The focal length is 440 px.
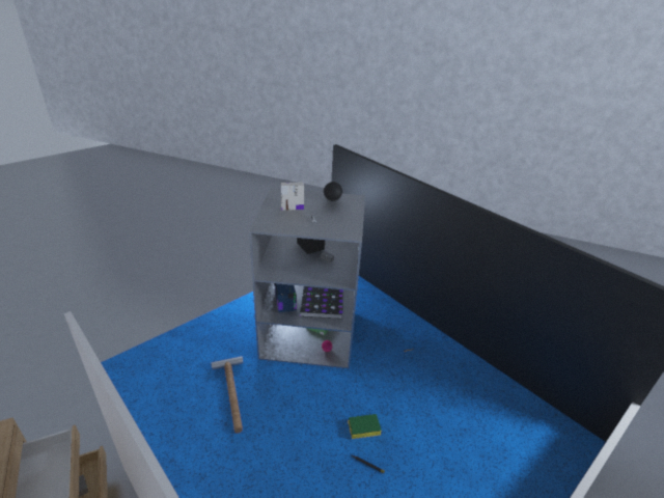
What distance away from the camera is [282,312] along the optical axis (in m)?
1.57

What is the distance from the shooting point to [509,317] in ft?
4.99

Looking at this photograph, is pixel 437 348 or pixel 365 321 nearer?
pixel 437 348

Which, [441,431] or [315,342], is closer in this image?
[441,431]

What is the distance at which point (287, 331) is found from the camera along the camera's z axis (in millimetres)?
1750

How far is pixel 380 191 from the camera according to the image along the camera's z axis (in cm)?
178.8

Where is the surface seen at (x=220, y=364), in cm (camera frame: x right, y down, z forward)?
(-40.0, 41.5, 157.3)

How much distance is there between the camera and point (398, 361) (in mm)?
1653

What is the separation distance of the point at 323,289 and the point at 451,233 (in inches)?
20.35

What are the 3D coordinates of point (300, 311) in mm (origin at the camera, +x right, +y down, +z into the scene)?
(-112, 222, 1550)

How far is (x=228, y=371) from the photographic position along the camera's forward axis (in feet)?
5.07

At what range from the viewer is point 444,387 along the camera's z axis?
1561 millimetres

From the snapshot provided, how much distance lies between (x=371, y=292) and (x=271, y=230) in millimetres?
796

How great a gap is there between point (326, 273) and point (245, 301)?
57.6 centimetres

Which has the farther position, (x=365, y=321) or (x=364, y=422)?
(x=365, y=321)

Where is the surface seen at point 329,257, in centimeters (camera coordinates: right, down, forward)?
(-0.9, 3.0, 151.4)

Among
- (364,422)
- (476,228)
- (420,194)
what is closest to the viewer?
(364,422)

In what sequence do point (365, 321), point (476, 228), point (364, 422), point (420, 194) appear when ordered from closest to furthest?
point (364, 422) → point (476, 228) → point (420, 194) → point (365, 321)

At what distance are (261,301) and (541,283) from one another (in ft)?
3.07

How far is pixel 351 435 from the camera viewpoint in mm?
1383

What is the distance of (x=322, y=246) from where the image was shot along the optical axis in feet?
5.17

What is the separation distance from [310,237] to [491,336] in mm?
799

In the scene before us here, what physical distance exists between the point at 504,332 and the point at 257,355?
895 millimetres
